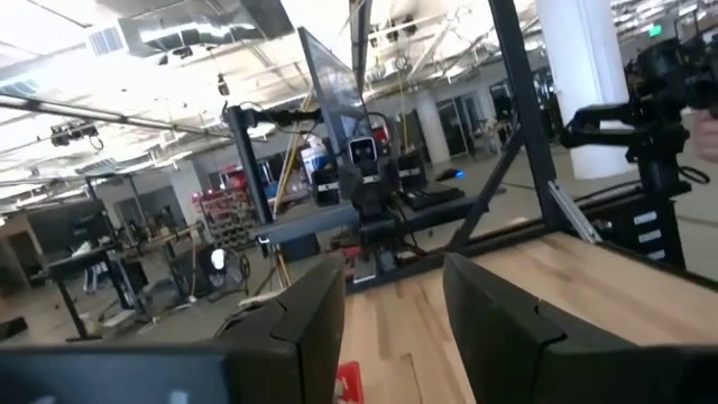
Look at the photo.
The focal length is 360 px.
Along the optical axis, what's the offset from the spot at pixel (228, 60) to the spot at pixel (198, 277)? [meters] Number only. -0.8
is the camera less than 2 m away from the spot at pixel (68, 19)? No.
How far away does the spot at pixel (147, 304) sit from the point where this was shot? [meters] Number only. 3.8
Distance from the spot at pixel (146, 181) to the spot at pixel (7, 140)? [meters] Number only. 1.7
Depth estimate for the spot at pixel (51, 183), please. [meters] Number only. 4.5
